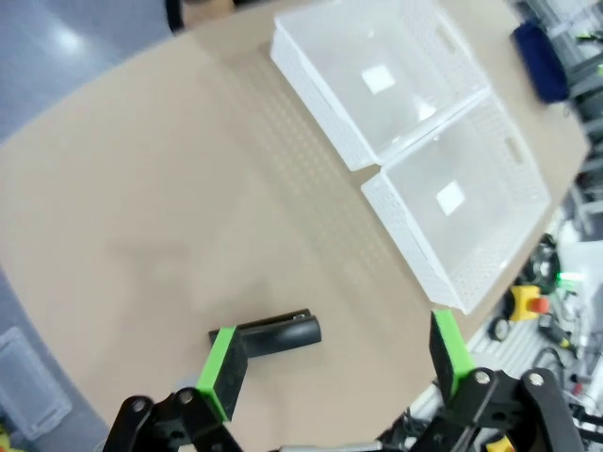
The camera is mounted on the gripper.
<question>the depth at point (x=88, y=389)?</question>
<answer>Its depth is about 30.6 cm.</answer>
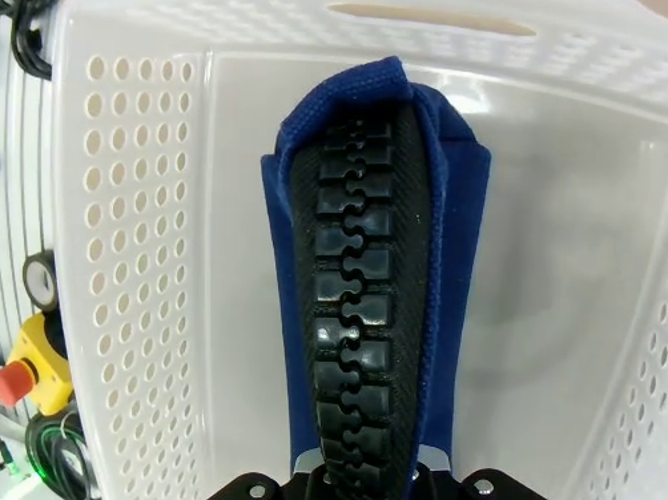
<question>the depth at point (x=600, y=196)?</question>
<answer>Its depth is about 15.5 cm.</answer>
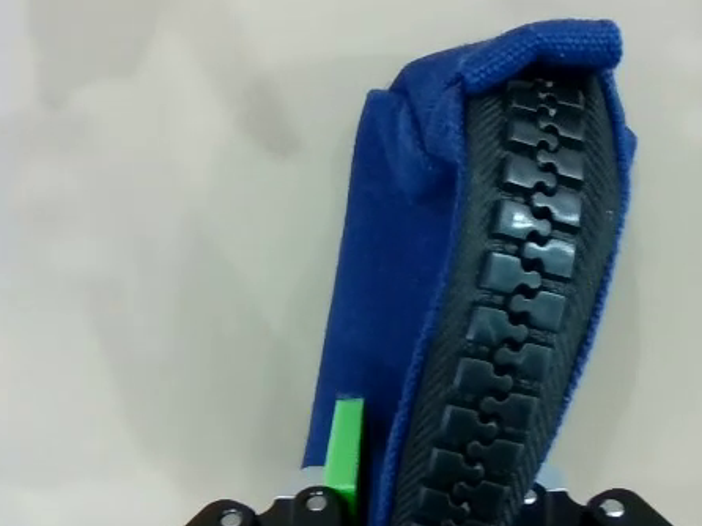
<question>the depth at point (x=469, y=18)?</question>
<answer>Its depth is about 15.1 cm.</answer>
